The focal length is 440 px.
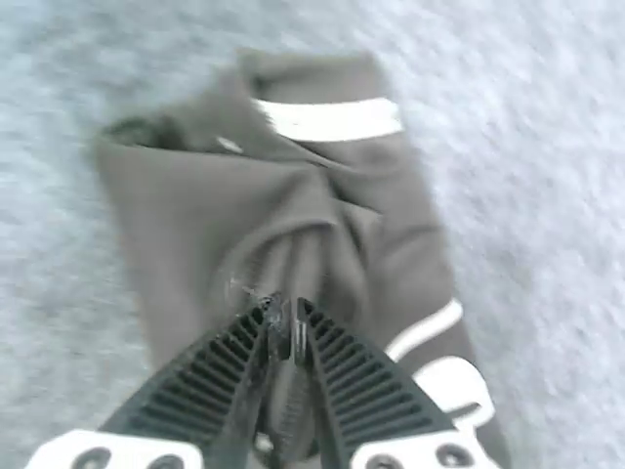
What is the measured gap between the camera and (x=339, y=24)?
0.172 m

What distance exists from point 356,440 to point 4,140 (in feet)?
0.532

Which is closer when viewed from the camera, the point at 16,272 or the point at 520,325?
the point at 16,272

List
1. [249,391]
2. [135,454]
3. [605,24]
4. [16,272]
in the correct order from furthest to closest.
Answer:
[605,24]
[16,272]
[249,391]
[135,454]

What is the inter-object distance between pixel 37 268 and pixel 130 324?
0.040 meters

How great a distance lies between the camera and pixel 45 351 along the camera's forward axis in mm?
170

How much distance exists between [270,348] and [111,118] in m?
0.108

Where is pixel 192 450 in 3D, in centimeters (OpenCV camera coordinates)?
(-2.1, 3.5, 7.2)

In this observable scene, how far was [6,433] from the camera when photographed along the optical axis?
171 millimetres

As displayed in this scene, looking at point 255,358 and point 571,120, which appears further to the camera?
point 571,120

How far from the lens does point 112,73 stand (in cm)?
16.2

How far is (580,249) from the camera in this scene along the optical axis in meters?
0.199

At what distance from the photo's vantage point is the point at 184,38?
164mm

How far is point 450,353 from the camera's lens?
178 mm

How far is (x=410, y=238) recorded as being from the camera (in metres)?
0.173

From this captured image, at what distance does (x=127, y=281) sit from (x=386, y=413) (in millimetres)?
124

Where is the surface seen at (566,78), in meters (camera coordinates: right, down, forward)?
(0.104, -0.067, 0.188)
